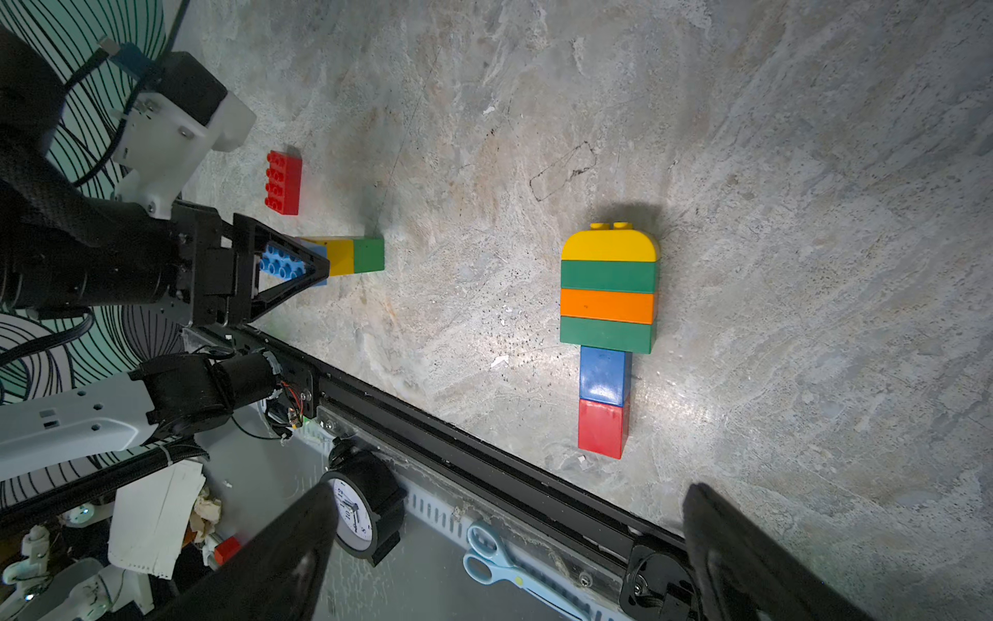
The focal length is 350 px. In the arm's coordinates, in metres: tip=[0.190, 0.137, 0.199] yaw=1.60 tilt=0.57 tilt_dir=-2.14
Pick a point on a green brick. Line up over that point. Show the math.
Green brick: pixel (595, 333)
Where the gripper would land: (620, 351)
Offset right in the picture: about -0.018 m
Offset up in the picture: about 0.011 m
Picture right, in the arm's axes = (cos(yaw), sin(yaw)) = (cos(1.60), sin(1.60)) = (-0.029, 1.000)
Picture up, in the arm's axes = (-sin(yaw), cos(yaw)) = (-1.000, -0.029)
Move = offset right * picture right + offset up * picture up = -0.018 * (-0.029, 1.000) + 0.011 * (-1.000, -0.029) = (-0.010, -0.018) m
Target = tip + move = (0.190, 0.137) + (-0.010, -0.018) = (0.180, 0.119) m
Length of the move = sqrt((-0.010)^2 + (-0.018)^2) = 0.021 m
Lined up to begin with (within 0.02 m)? 0.021 >= 0.02, so no
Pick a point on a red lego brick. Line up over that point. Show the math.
Red lego brick: pixel (601, 419)
Where the gripper would land: (620, 351)
Offset right in the picture: about -0.010 m
Offset up in the picture: about -0.050 m
Picture right, in the arm's axes = (cos(yaw), sin(yaw)) = (cos(1.60), sin(1.60)) = (-0.029, 1.000)
Picture up, in the arm's axes = (-sin(yaw), cos(yaw)) = (-1.000, -0.029)
Move = offset right * picture right + offset up * picture up = -0.010 * (-0.029, 1.000) + (-0.050) * (-1.000, -0.029) = (0.050, -0.009) m
Target = tip + move = (0.190, 0.137) + (0.050, -0.009) = (0.240, 0.128) m
Length of the move = sqrt(0.050^2 + (-0.009)^2) = 0.051 m
Lined up to begin with (within 0.02 m)? 0.051 >= 0.02, so no
